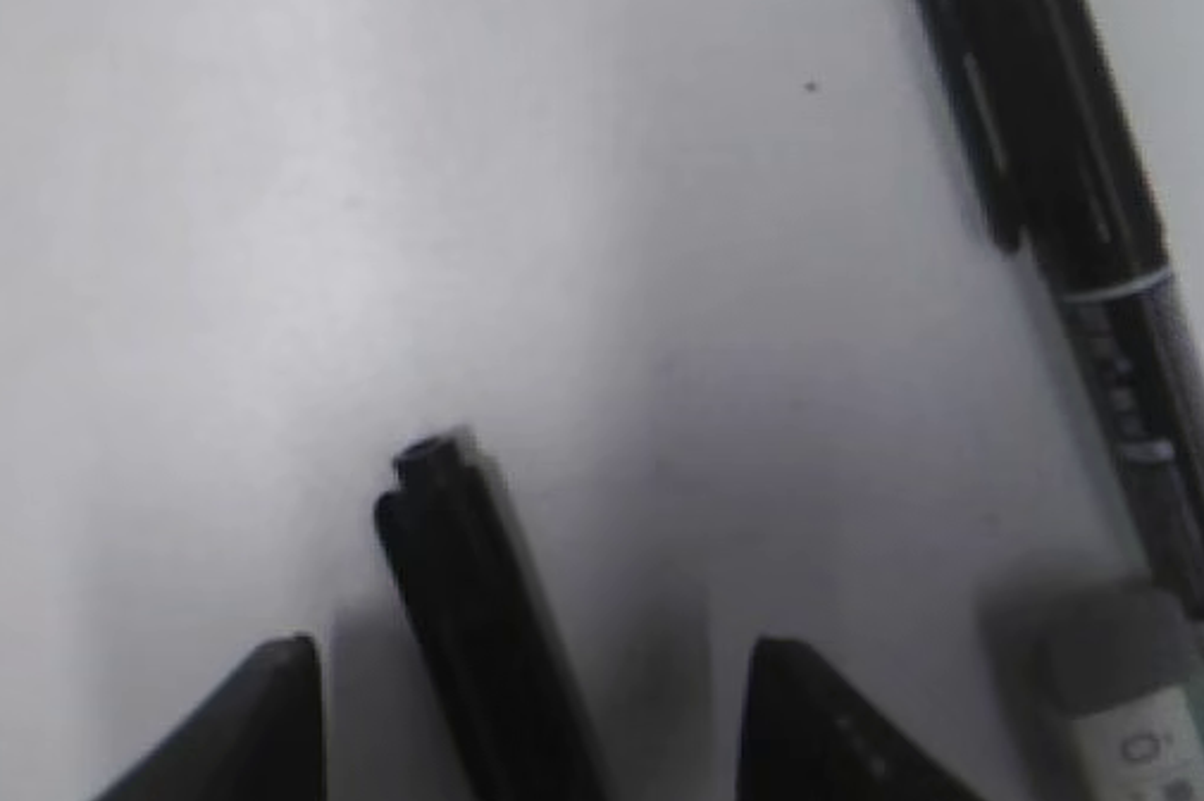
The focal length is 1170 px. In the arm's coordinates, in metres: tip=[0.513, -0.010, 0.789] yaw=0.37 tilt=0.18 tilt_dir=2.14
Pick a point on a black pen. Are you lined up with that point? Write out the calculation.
Black pen: at (497, 692)
Spot straight below the gripper: (526, 688)
Gap right in the image ≈ -0.003 m
Gap up in the image ≈ 0.000 m
Image right, in the arm's axes = (cos(yaw), sin(yaw)) = (cos(0.37), sin(0.37)) = (0.932, 0.362)
Image up, in the arm's axes = (-sin(yaw), cos(yaw)) = (-0.362, 0.932)
Move = gap right * image right + gap up * image up = -0.003 * (0.932, 0.362) + 0.000 * (-0.362, 0.932) = (-0.003, -0.001) m
New position = tip + move = (0.513, -0.010) + (-0.003, -0.001) = (0.510, -0.011) m
Distance to move = sqrt((-0.003)^2 + (-0.001)^2) = 0.003 m
Lined up (within 0.02 m)? 0.003 < 0.02, so yes
